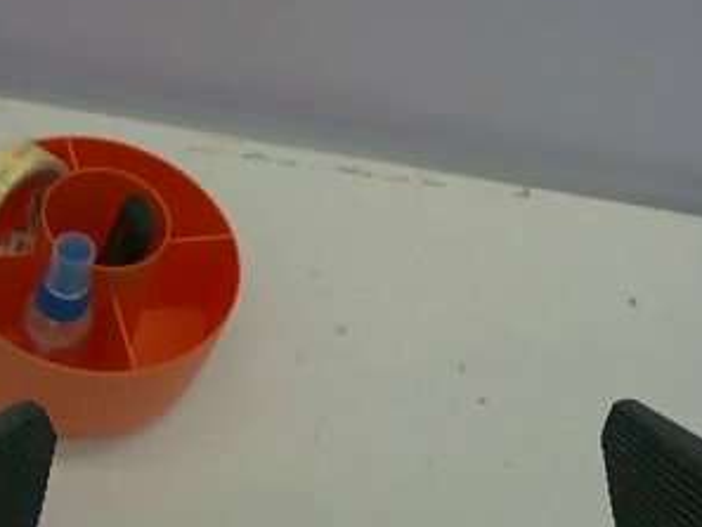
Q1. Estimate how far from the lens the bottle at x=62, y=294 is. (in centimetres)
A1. 39.7 cm

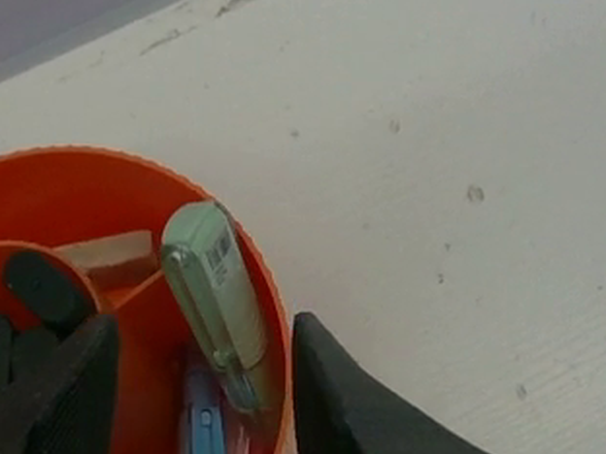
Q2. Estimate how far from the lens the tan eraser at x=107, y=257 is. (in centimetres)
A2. 26.5 cm

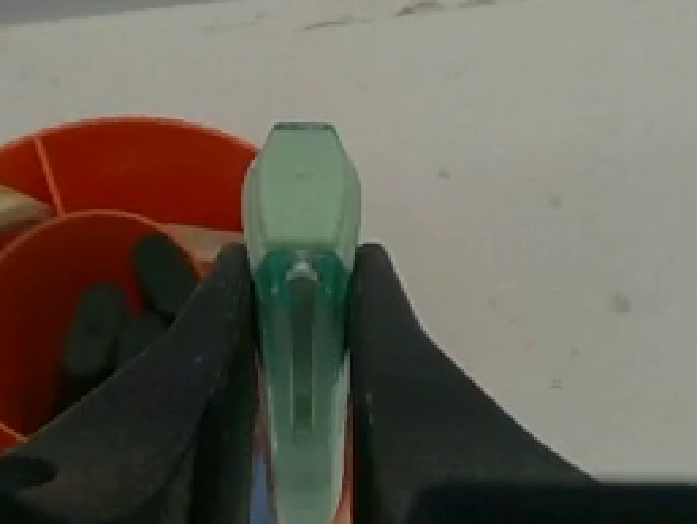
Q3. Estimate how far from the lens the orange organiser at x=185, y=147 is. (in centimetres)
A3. 31.9 cm

